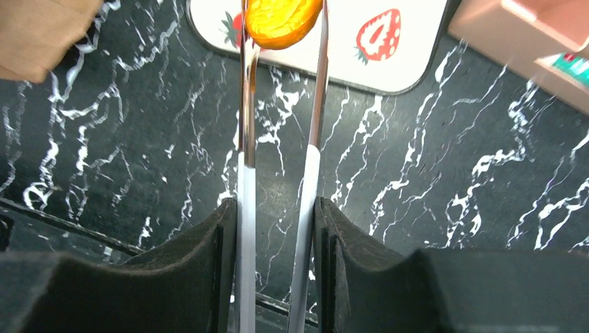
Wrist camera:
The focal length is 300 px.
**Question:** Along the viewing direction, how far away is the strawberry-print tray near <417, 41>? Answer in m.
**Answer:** The depth is 0.33 meters.

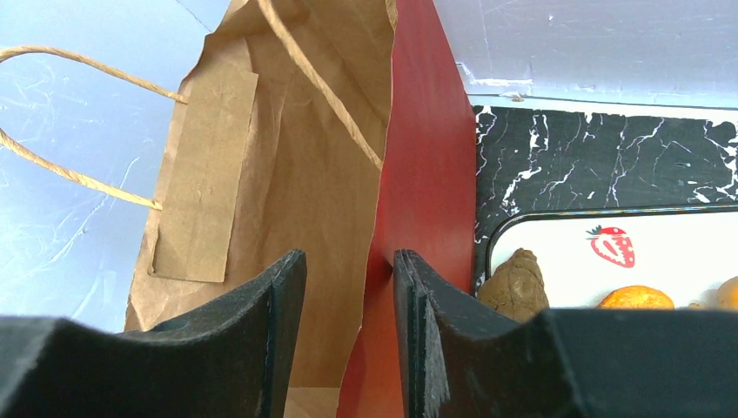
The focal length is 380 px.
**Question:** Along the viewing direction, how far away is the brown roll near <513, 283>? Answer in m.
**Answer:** The depth is 0.30 meters.

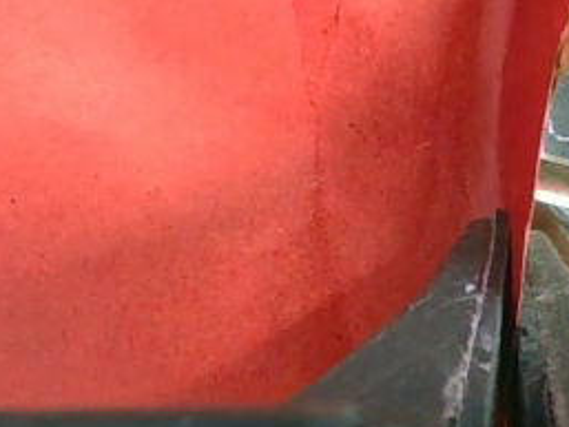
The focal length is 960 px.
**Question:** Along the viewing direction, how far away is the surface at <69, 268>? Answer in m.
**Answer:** The depth is 0.25 meters.

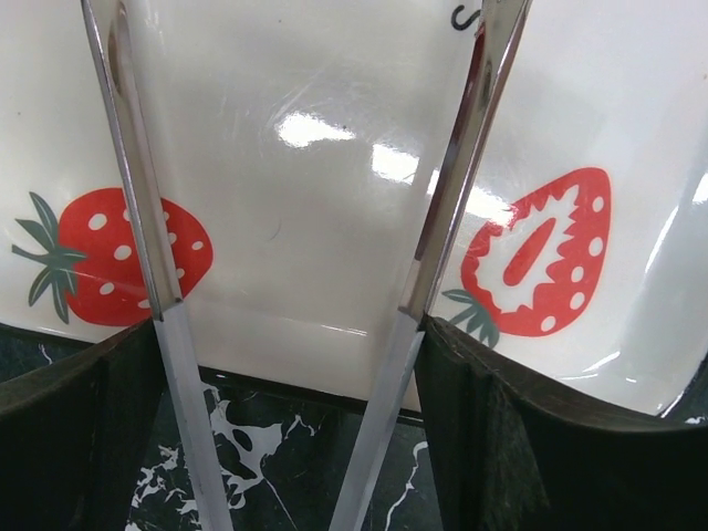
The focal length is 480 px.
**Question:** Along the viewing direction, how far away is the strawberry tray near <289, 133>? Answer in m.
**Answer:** The depth is 0.15 meters.

